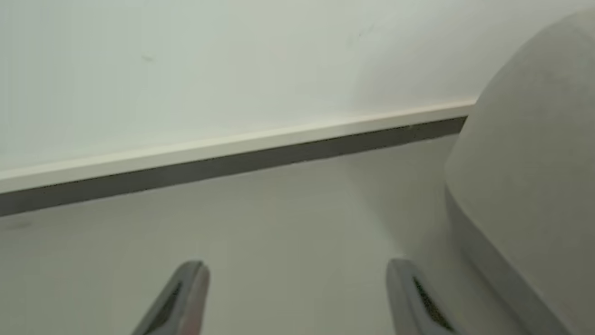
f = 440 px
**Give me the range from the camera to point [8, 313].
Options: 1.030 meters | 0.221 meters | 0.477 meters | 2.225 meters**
0.477 meters

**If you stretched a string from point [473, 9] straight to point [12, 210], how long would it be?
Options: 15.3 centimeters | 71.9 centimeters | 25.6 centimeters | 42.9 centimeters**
71.9 centimeters

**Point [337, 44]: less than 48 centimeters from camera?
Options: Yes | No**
No

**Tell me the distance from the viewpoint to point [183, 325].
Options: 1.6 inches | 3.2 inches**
3.2 inches

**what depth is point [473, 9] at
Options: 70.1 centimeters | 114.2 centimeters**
70.1 centimeters

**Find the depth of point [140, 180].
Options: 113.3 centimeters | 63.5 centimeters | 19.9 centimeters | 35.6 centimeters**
63.5 centimeters

